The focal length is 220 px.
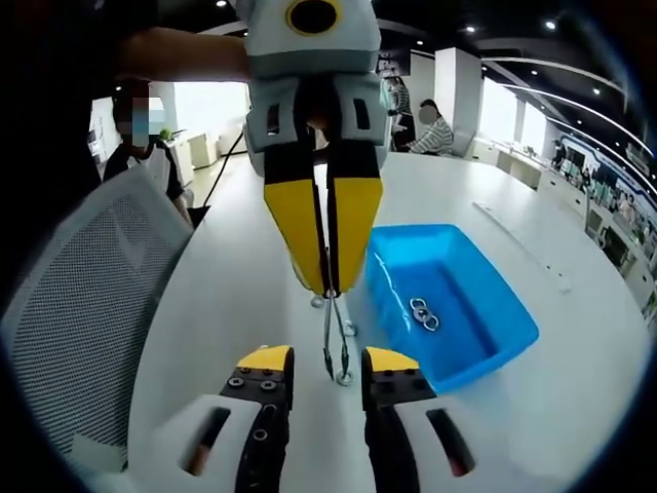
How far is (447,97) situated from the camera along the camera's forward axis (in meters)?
2.83

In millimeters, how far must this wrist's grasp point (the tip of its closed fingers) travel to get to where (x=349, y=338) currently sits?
56

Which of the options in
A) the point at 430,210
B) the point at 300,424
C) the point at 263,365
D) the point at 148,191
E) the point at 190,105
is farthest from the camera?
the point at 190,105

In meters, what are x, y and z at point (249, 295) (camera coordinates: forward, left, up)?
(0.215, 0.085, -0.046)

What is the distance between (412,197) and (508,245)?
8.60 inches

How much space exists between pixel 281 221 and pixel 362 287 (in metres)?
0.16

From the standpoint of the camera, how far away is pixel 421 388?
2.54 inches

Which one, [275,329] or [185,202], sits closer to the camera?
[275,329]

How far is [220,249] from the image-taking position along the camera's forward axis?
0.28 m

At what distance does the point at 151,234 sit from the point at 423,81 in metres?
4.68

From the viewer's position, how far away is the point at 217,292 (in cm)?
21.6

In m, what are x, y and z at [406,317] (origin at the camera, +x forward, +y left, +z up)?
(0.137, -0.052, -0.045)

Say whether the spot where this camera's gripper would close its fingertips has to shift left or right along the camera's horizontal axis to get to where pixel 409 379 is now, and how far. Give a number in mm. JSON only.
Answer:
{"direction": "right", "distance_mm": 27}

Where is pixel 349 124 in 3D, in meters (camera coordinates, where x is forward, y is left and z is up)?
(0.095, -0.010, 0.063)

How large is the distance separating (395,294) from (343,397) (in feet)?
0.29

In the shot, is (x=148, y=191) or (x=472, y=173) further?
(x=472, y=173)

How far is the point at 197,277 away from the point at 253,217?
0.492 feet

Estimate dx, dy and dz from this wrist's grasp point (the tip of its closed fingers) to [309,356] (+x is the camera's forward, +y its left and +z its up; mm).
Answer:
(38, 21, -25)

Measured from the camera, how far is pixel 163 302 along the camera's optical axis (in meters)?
0.20

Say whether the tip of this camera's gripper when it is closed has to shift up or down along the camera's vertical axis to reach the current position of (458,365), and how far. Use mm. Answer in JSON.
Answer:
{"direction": "down", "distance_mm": 37}

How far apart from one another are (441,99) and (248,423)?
183.35 inches

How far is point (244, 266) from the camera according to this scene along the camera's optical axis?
250mm

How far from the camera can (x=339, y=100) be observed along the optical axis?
0.323 ft

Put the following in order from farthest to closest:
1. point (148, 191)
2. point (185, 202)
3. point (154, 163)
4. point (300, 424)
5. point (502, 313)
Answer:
point (185, 202) → point (154, 163) → point (148, 191) → point (502, 313) → point (300, 424)

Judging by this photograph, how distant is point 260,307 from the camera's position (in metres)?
0.20

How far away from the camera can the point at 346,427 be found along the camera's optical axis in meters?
0.12
